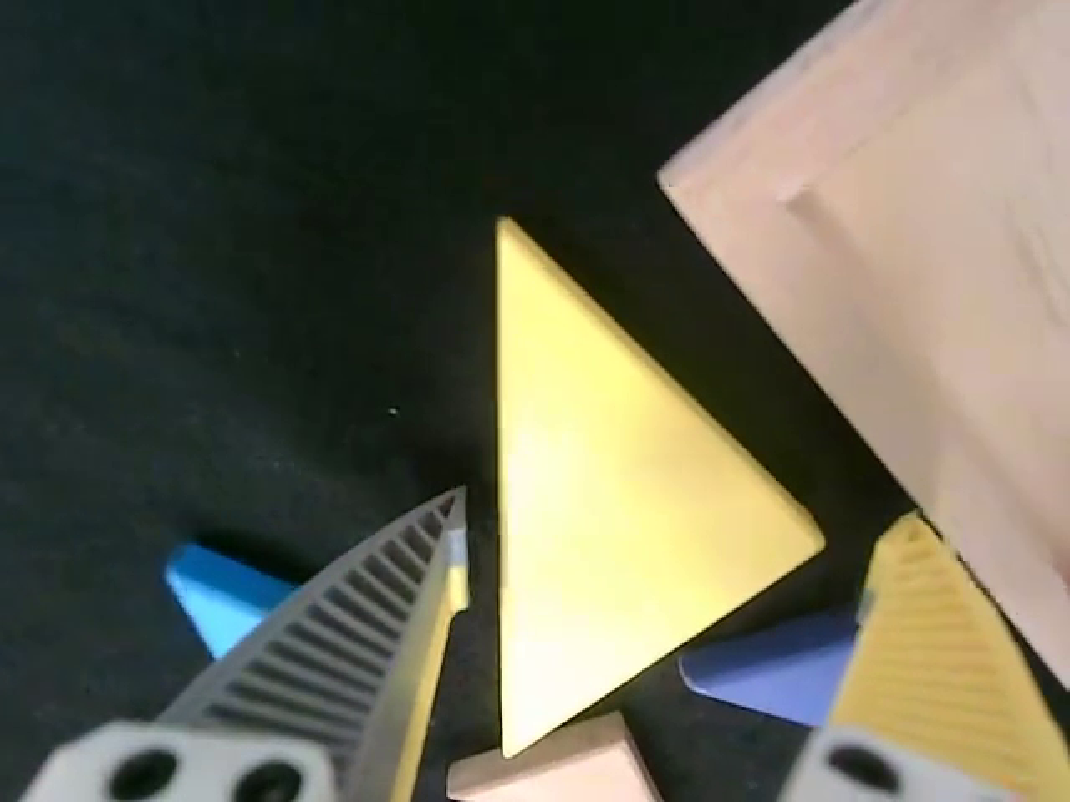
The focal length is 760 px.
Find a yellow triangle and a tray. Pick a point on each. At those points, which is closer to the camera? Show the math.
Yellow triangle: at (602, 485), depth ≈ 10.8 cm
Tray: at (753, 141), depth ≈ 8.6 cm
Depths: 8.6 < 10.8
Closer to the camera: tray
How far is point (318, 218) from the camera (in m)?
0.09
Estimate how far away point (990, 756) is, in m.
0.08
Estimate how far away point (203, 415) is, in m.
0.10
